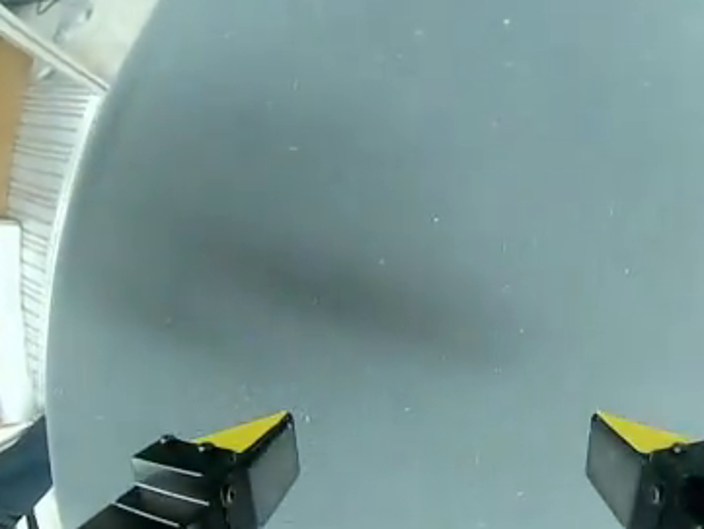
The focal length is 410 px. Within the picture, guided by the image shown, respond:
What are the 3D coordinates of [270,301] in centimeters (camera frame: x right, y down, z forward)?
(-3.7, 1.6, 18.4)

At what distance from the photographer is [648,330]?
0.172 metres

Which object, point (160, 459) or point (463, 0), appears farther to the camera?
point (463, 0)

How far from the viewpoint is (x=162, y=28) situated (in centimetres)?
18.9

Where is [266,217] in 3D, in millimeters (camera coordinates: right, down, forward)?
(-40, -21, 184)

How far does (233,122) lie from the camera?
0.186m

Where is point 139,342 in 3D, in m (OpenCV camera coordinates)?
(-0.111, 0.037, 0.188)

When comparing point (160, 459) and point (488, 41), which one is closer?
point (160, 459)

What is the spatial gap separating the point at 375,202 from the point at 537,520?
0.187 m

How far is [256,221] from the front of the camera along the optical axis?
0.606 feet

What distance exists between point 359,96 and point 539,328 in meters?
0.139

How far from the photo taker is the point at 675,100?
172 millimetres

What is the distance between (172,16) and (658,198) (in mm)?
290

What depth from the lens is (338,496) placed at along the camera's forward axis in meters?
0.181

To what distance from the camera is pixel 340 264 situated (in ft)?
0.597

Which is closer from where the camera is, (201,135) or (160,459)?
(160,459)

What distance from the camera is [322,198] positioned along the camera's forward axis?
0.183 metres

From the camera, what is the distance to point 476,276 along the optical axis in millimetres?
178

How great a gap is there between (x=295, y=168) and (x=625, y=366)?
0.627ft

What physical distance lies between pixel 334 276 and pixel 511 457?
0.405ft

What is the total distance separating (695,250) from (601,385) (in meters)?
0.097
